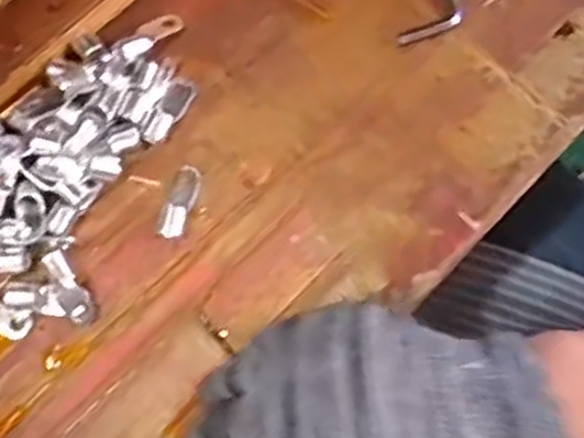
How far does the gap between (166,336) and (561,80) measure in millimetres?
194

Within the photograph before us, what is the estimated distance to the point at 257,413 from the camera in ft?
0.782

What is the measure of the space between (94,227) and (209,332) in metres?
0.064

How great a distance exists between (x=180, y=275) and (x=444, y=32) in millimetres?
153

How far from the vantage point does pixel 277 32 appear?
34.7 centimetres

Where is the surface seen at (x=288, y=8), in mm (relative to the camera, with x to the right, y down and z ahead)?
(-1, -92, 349)

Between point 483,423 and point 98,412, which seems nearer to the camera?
point 483,423

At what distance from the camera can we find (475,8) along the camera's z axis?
347 mm

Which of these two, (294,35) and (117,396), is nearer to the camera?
(117,396)

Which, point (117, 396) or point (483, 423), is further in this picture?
point (117, 396)

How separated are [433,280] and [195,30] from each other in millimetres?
149

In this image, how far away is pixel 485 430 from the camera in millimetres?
237

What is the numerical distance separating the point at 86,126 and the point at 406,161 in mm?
133

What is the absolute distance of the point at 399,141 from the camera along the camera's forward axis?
0.332 m

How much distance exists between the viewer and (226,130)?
0.338 m

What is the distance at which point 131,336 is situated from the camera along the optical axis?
1.049 ft

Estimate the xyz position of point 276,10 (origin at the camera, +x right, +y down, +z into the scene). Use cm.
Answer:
(-0.7, -9.1, 34.9)

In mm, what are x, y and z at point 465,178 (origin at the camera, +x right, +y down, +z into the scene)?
(71, -16, 326)

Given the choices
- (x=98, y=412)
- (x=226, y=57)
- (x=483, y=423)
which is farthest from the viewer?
(x=226, y=57)

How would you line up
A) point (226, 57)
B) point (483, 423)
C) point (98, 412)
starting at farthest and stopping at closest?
point (226, 57)
point (98, 412)
point (483, 423)

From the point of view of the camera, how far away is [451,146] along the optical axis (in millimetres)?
331

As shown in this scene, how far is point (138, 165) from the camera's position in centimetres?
33.1

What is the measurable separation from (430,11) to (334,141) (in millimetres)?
72
